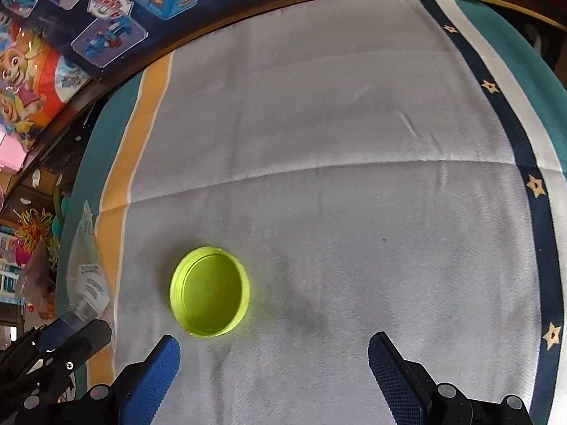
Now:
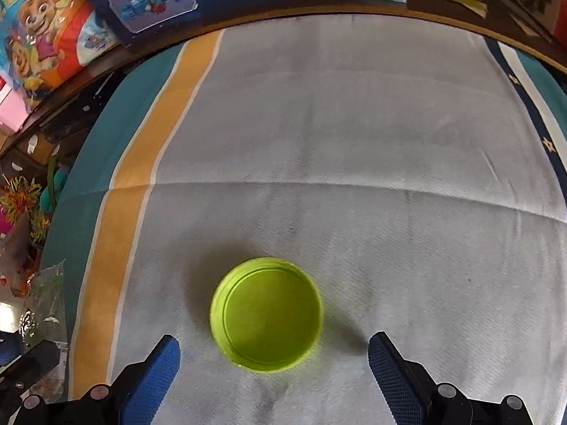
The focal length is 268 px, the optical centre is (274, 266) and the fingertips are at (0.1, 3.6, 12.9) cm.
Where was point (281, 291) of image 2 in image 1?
[218, 272]
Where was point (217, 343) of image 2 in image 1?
[175, 319]
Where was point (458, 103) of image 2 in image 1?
[379, 70]
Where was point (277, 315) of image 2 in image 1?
[217, 291]
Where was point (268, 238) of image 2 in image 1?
[208, 231]
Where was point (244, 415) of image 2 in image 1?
[204, 375]
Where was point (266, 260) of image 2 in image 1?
[204, 249]
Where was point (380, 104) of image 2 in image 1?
[298, 93]
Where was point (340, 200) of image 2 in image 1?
[259, 189]
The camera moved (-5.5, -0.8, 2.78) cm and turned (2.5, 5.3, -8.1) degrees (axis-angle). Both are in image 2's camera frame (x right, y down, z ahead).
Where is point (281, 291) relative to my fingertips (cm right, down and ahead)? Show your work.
In image 1: (218, 272)
Lens distortion: small
Corrected for the turn = (218, 272) rotated by (-2.5, -5.3, 8.1) degrees = (190, 274)
Parallax in x = 190 - 281 = -91 px
Pixels from centre = 190 - 274 = -84 px
Depth = (focal length * move right - pixels from centre * move ahead) / parallax = (268 * (-5.5) - (-84) * 2.78) / (-91) = (-1474 - (-233.52)) / (-91) = -1240.48 / (-91) = 13.6 cm
Right of the camera = (x - centre x) * depth / focal length = (281 - 274) * 13.6 / 268 = 0.4 cm
Down from the camera = (y - centre y) * depth / focal length = (291 - 266) * 13.6 / 268 = 1.3 cm
Offset = (right, down, depth) - fingertips = (0.4, 1.3, 13.6) - (0.1, 3.6, 12.9) = (0.3, -2.3, 0.7) cm
Between the fingers? no
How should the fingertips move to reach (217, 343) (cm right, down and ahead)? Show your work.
In image 1: (175, 319)
Lens distortion: small
Corrected for the turn = (175, 319) rotated by (-2.5, -5.3, 8.1) degrees = (137, 317)
Parallax in x = 137 - 217 = -80 px
Pixels from centre = 137 - 274 = -137 px
Depth = (focal length * move right - pixels from centre * move ahead) / parallax = (268 * (-5.5) - (-137) * 2.78) / (-80) = (-1474 - (-380.86)) / (-80) = -1093.14 / (-80) = 13.7 cm
Right of the camera ~ -3.0 cm
Down from the camera ~ 4.1 cm
Offset = (right, down, depth) - fingertips = (-3.0, 4.1, 13.7) - (0.1, 3.6, 12.9) = (-3.1, 0.5, 0.8) cm
Between the fingers? maybe
